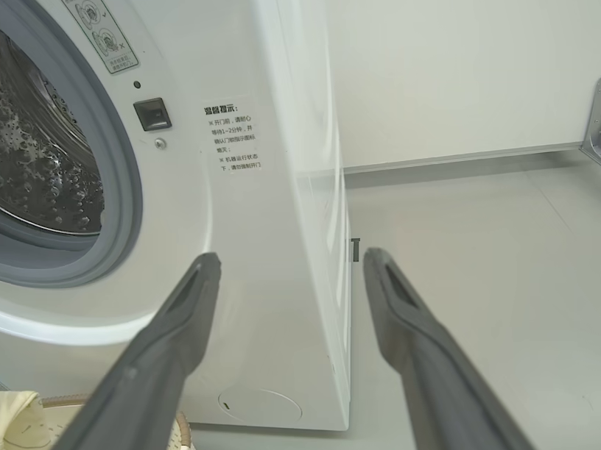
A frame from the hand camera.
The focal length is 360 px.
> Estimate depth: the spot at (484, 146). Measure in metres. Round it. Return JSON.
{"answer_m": 0.84}
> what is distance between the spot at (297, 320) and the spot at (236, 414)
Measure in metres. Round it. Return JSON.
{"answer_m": 0.22}
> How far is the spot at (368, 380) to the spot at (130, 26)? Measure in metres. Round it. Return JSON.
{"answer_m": 0.54}
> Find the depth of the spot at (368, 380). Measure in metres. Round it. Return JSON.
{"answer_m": 0.55}
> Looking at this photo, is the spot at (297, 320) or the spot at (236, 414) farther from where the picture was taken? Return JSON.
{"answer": "spot at (236, 414)"}
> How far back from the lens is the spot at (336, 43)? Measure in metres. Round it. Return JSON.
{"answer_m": 0.71}
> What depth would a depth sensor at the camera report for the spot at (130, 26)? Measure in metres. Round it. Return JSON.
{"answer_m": 0.22}
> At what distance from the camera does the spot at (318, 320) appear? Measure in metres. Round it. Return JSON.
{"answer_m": 0.34}
